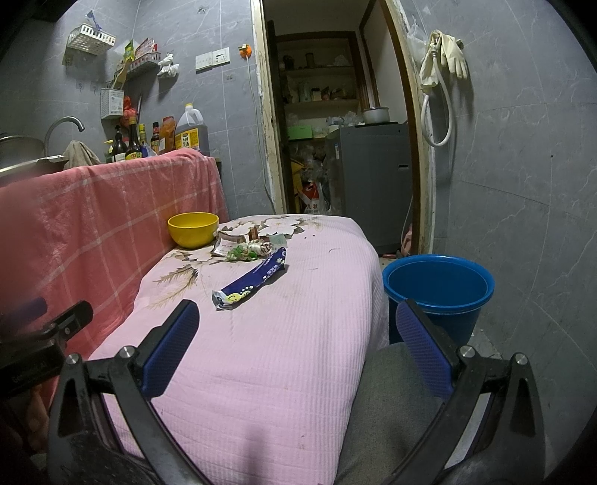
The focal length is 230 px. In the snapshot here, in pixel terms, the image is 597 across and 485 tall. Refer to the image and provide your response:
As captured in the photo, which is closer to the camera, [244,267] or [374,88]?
[244,267]

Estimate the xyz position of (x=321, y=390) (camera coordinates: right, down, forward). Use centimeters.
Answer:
(2.5, 14.2, 17.6)

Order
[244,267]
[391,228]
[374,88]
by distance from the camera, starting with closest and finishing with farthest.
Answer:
[244,267]
[391,228]
[374,88]

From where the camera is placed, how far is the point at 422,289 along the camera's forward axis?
1.811 ft

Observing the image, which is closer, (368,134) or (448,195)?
(448,195)

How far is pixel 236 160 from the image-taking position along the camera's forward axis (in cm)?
93.8

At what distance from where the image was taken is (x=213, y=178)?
81.4 centimetres

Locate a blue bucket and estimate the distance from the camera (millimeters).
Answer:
[438, 291], 528 millimeters

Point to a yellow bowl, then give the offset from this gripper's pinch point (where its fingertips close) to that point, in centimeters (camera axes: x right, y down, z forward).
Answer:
(193, 228), offset (-23.9, -5.6, 37.5)

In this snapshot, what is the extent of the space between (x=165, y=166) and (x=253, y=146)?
48.5 cm

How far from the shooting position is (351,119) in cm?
203.0

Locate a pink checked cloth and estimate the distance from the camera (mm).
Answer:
[112, 209], 333 mm

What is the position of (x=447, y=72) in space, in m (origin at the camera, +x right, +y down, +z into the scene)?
(0.682, -0.734, 0.643)

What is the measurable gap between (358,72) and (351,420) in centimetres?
247.6

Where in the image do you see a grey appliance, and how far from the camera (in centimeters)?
(369, 183), 129.8 centimeters

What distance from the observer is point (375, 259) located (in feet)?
1.269

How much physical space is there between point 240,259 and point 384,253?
4.082ft

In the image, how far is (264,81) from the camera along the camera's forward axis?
83.2 centimetres

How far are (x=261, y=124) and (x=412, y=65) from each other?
31.15 inches

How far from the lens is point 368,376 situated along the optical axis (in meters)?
0.201

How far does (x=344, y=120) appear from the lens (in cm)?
205.4

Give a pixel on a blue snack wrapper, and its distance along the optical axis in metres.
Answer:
[252, 280], 0.338 metres

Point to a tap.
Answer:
[76, 121]
